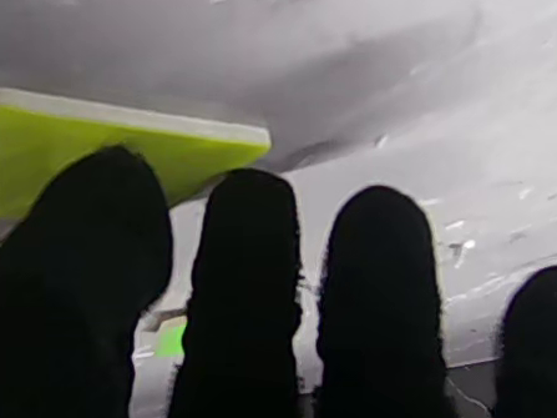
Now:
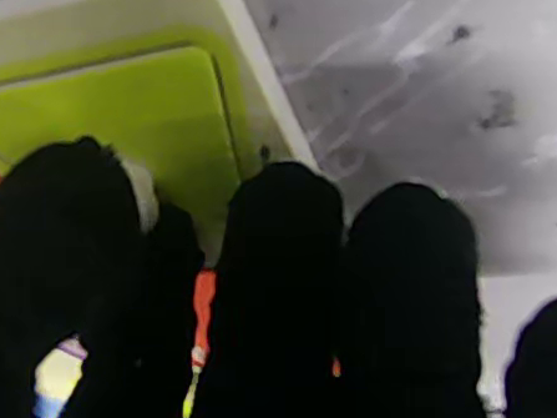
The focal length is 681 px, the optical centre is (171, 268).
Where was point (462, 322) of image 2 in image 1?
on the gripper
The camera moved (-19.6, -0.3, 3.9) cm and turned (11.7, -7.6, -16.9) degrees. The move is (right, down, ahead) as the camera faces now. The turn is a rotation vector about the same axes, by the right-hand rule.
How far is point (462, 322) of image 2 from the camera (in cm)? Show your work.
In image 1: it moves with the camera, so can't triangulate
Depth ≈ 9.5 cm
